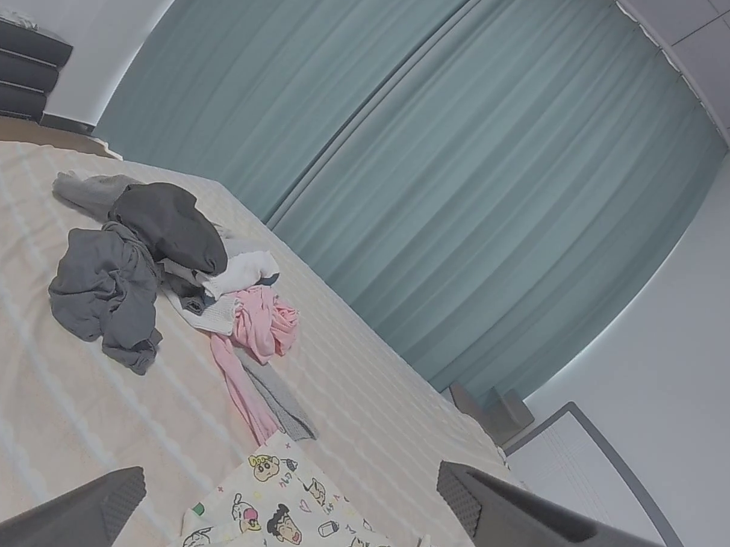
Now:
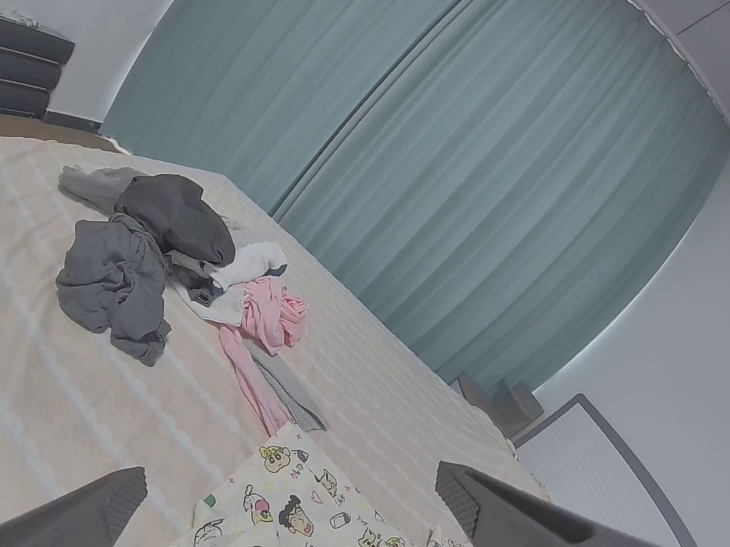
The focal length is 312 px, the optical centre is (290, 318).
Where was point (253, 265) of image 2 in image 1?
[245, 274]
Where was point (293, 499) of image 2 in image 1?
[282, 507]
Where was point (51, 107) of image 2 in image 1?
[47, 110]
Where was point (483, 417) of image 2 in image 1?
[474, 425]
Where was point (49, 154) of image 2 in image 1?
[44, 160]
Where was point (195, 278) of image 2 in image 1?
[187, 287]
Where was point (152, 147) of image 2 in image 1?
[146, 152]
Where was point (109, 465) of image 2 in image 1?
[102, 470]
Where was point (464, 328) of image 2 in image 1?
[456, 336]
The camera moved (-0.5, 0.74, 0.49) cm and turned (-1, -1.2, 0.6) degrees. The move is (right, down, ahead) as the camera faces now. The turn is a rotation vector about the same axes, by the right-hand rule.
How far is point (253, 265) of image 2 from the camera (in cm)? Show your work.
In image 1: (245, 274)
Lens distortion: small
Corrected for the turn = (245, 274) rotated by (1, 1.2, -0.6) degrees = (251, 269)
Disparity in y = 269 − 265 = 4 px, too small to triangulate
Estimated depth ≈ 62.2 cm
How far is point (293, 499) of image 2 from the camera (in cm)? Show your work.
In image 1: (282, 507)
Lens distortion: too large to triangulate
Estimated depth ≈ 37.0 cm
